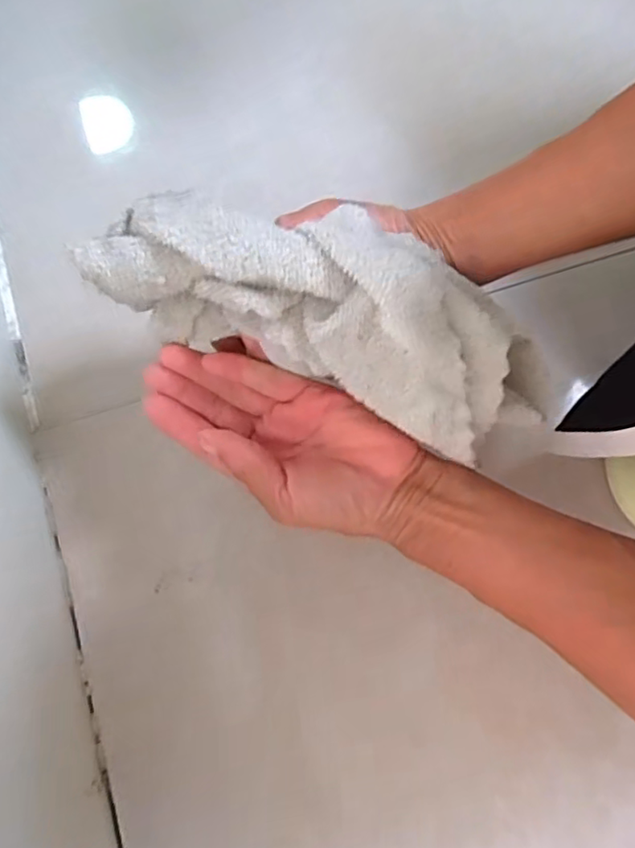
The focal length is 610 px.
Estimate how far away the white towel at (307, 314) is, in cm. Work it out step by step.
Endpoints: (103, 233), (544, 419)
Real size: about 23.1 cm
Size in the image = sqrt((544 - 103)^2 + (419 - 233)^2) = 479 px
Depth = focal length * real size / size in the image = 610 * 23.1 / 479 = 29.4 cm
